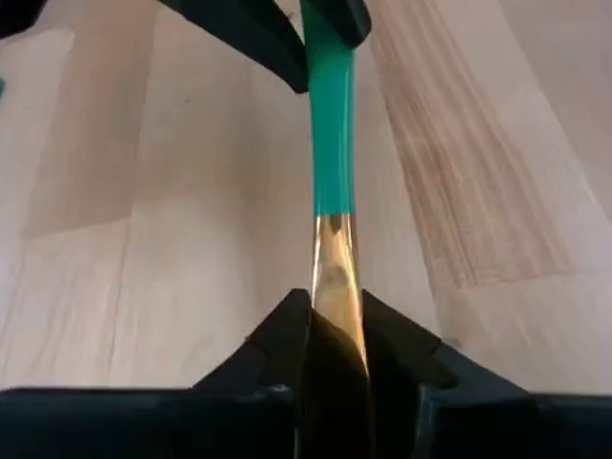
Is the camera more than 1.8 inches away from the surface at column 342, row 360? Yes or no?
Yes.

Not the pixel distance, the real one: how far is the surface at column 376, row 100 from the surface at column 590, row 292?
Roughly 3.3 inches in a straight line.

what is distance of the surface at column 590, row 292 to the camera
Close to 4.1 inches.

